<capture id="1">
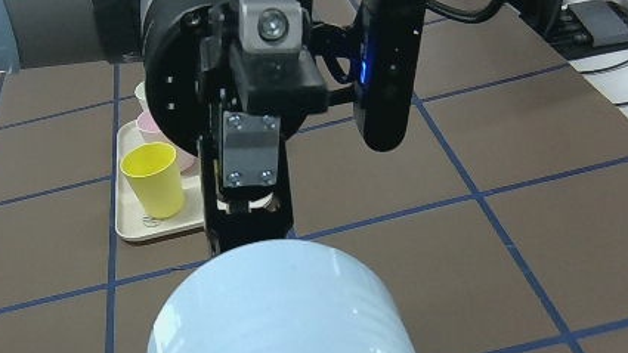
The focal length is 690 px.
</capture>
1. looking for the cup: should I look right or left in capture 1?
left
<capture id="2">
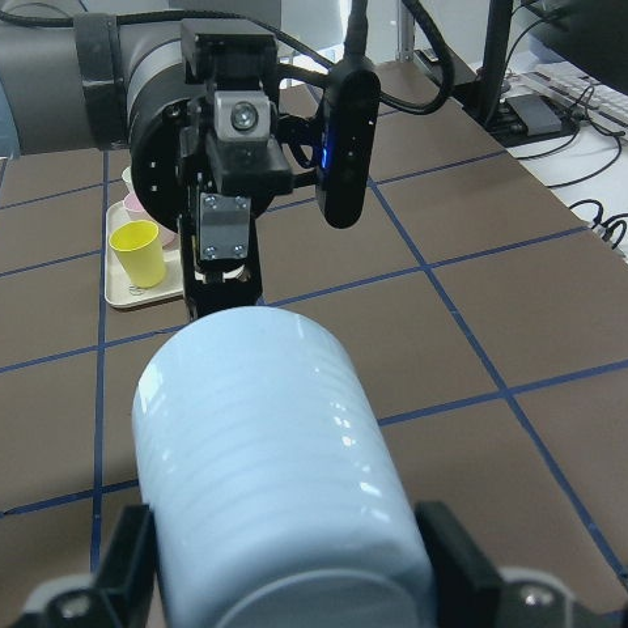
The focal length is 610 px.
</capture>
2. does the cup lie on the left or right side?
left
